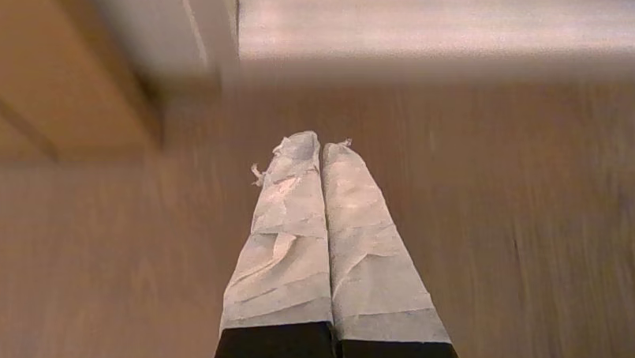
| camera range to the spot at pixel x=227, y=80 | 77.0 cm |
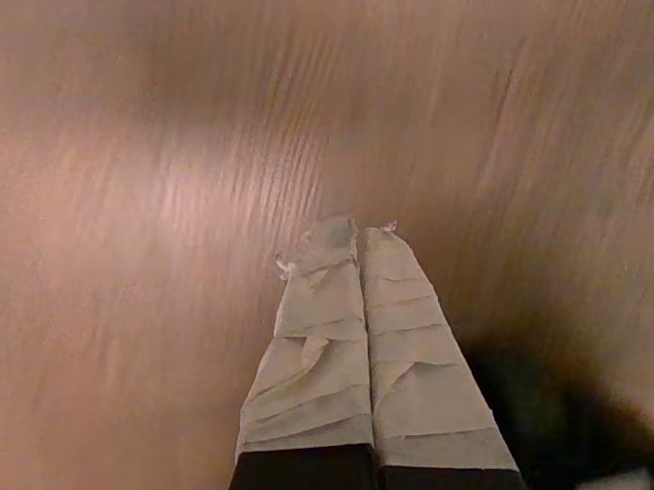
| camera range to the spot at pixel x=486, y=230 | 57.7 cm |
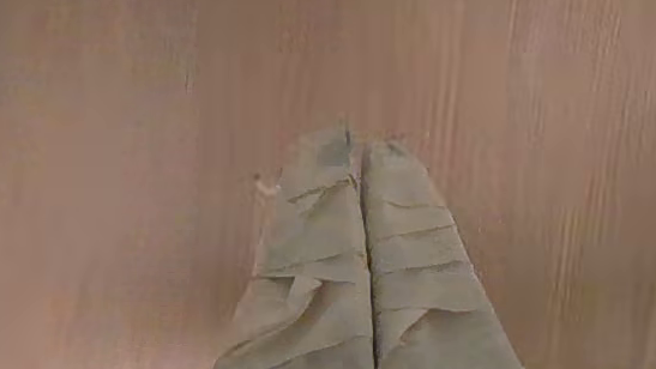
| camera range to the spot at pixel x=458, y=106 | 41.7 cm |
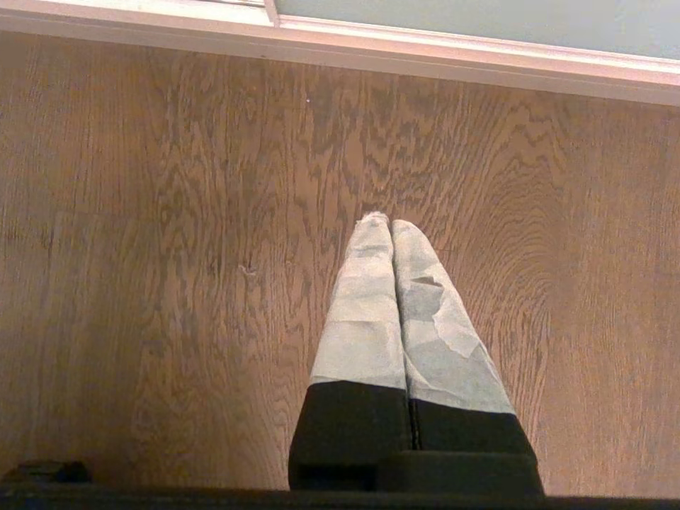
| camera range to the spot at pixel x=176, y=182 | 56.4 cm |
